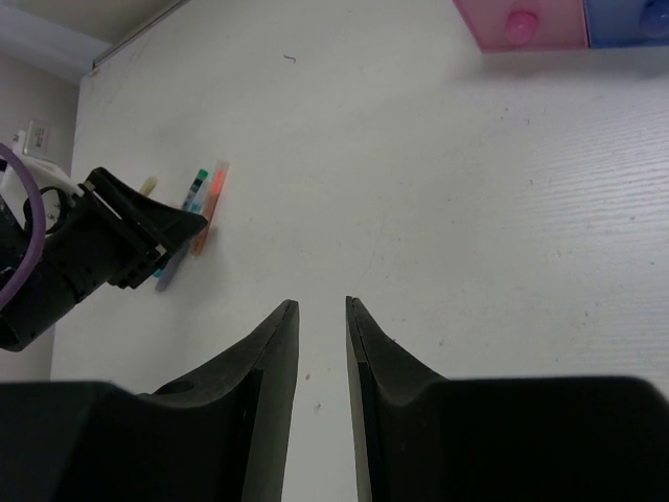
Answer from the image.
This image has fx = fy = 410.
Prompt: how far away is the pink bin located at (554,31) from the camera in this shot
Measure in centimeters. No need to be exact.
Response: roughly 27cm

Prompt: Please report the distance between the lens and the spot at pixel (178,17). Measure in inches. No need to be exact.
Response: roughly 23in

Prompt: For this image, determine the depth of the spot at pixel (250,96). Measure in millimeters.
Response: roughly 465mm

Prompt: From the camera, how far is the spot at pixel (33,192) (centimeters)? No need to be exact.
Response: roughly 28cm

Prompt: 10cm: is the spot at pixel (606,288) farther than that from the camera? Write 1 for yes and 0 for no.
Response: 1

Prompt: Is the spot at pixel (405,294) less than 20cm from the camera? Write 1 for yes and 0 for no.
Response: 0

